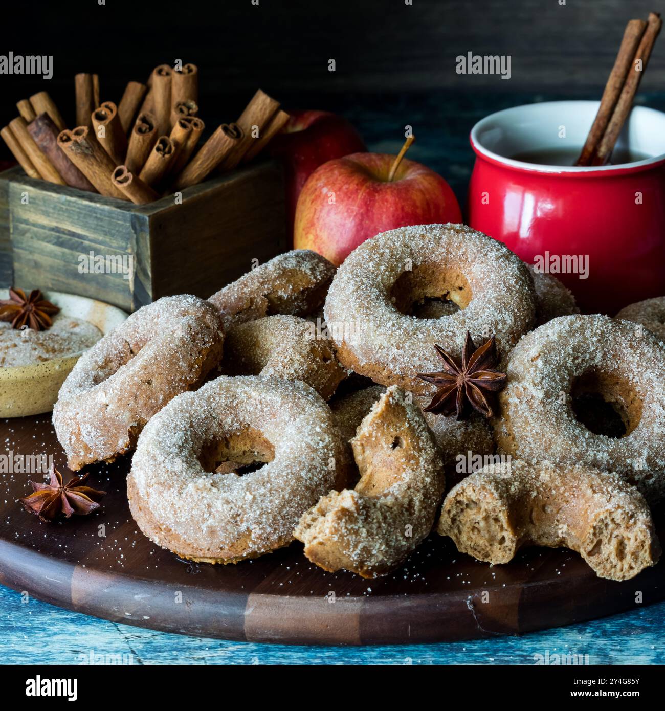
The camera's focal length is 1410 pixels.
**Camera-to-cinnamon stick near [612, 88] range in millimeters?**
622

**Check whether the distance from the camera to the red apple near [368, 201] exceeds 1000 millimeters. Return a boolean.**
False

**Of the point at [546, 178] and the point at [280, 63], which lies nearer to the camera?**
point at [546, 178]

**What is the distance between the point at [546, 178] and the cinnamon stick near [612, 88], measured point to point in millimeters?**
59

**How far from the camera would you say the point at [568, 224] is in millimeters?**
601

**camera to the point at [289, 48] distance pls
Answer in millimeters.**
849

